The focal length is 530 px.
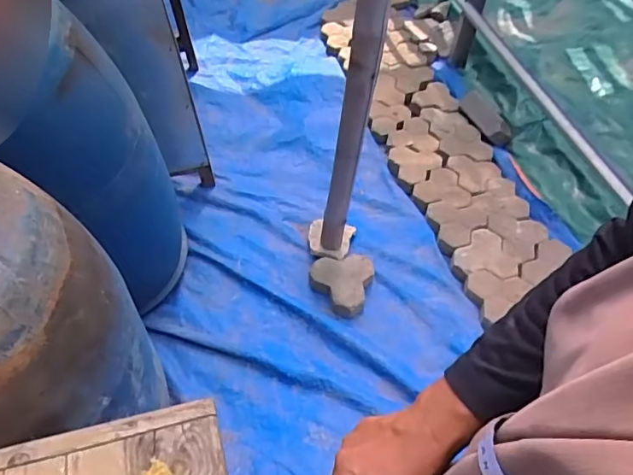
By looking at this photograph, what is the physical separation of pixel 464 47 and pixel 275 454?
69.87 inches

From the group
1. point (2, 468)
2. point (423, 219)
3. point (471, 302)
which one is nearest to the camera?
point (2, 468)

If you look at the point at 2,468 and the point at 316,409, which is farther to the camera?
the point at 316,409

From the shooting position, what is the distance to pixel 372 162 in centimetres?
187.9

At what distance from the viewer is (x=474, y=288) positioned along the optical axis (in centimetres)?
150.9

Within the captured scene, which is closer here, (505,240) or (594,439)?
(594,439)

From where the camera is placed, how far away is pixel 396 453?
40.3cm

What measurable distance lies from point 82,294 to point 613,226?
0.595 metres

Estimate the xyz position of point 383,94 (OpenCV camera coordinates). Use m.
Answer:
(0.257, -0.554, 2.052)

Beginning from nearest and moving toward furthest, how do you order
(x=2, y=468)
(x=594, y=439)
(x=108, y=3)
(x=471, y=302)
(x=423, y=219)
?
(x=594, y=439) → (x=2, y=468) → (x=108, y=3) → (x=471, y=302) → (x=423, y=219)

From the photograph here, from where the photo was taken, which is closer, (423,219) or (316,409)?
(316,409)

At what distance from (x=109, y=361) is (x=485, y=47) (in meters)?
1.951

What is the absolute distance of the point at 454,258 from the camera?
63.02 inches

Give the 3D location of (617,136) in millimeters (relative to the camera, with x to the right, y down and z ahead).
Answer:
(1062, -358, 1916)

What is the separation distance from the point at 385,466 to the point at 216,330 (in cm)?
106.8

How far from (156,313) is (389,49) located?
4.902ft

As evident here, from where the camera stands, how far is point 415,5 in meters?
2.578

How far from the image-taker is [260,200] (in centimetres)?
175.3

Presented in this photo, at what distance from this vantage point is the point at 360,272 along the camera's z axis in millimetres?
1487

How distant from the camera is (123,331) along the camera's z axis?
773 millimetres

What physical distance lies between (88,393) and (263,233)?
1.017m

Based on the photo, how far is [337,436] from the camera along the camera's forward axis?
1259mm

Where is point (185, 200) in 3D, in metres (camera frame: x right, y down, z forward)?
(-0.429, -0.122, 1.708)
